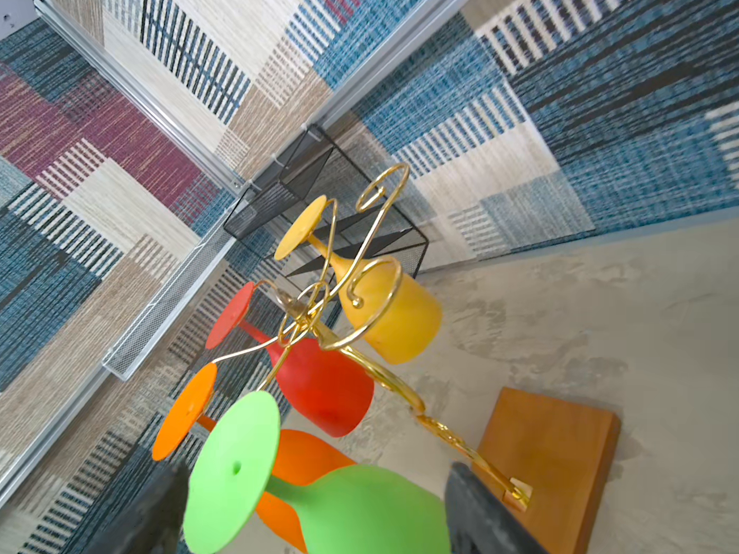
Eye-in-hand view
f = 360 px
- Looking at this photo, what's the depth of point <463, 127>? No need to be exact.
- Point <463, 127> sits 56 cm from the camera.
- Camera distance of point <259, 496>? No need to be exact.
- The distance from the camera to point <259, 496> is 15 cm.
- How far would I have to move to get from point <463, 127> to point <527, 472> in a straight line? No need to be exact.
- The distance of point <463, 127> from point <527, 472> is about 43 cm.
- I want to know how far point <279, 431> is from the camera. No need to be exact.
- Along the camera's viewing axis, point <279, 431> is 17 cm out.
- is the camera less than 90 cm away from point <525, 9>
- Yes.
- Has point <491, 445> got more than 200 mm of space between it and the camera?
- Yes.
